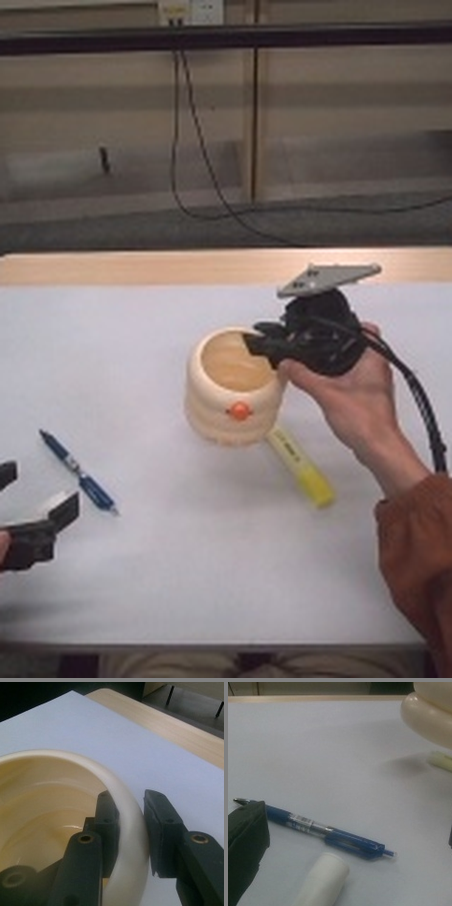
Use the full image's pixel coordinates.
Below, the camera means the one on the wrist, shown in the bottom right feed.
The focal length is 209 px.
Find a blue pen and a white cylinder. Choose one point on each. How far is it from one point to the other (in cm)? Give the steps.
Blue pen: pixel (323, 830), depth ~ 17.6 cm
White cylinder: pixel (321, 885), depth ~ 12.8 cm
Offset in the image plane ~ 2.6 cm
Depth offset = 17.6 - 12.8 = 4.8 cm
Total distance = sqrt(offset in the image plane**2 + depth offset**2) = sqrt(2.6**2 + 4.8**2) = 5.5 cm
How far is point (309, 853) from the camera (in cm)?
16.8
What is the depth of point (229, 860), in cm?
6.3
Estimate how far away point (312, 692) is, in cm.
158.0
